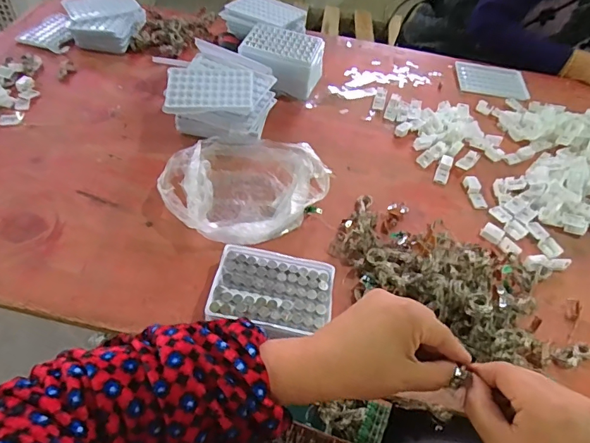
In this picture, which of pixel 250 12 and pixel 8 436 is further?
pixel 250 12

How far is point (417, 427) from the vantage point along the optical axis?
19.26 inches

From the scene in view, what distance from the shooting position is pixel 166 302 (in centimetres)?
48.2

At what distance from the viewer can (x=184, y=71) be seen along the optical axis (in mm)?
635

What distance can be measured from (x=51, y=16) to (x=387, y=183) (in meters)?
0.729

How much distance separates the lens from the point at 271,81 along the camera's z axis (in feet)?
2.126

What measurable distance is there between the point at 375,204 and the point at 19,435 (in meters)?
0.495

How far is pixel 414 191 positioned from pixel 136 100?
46.8cm

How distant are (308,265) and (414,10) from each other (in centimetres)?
95.9

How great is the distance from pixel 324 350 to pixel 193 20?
0.791m

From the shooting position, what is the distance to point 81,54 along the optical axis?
77.9 cm

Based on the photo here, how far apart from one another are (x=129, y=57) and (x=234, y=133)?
0.358 m

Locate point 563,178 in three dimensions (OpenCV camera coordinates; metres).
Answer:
(0.392, -0.063, 0.670)

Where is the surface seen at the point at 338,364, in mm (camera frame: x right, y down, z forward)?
(30, 101, 310)

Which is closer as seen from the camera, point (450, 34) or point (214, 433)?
point (214, 433)

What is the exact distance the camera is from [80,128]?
64.0 cm

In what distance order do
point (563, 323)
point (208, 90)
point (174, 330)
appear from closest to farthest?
point (174, 330) < point (563, 323) < point (208, 90)

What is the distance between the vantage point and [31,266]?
486 mm

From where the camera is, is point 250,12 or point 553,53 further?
point 553,53

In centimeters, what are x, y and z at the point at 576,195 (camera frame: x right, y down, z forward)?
(39.7, -3.6, 65.0)

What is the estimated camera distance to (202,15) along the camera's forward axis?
2.840 feet

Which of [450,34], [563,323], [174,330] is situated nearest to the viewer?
[174,330]

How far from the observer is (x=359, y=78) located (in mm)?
818
